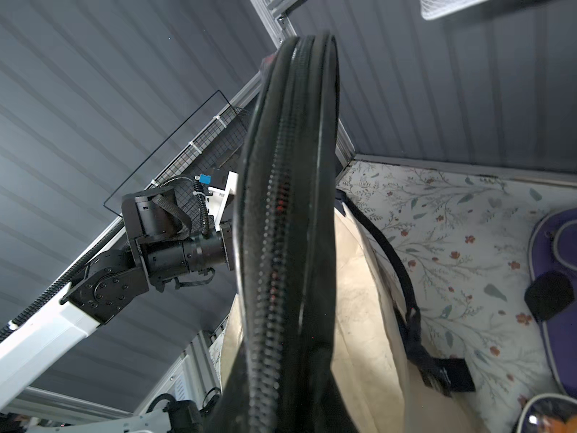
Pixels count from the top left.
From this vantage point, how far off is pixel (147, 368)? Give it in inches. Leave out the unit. 27
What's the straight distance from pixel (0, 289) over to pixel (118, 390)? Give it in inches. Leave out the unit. 14
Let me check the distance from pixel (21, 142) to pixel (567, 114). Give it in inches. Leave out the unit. 37
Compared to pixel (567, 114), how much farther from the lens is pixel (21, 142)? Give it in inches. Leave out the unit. 2
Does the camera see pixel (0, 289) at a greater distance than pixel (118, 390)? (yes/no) No
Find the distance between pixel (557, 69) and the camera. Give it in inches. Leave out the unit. 14
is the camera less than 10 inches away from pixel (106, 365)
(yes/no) No
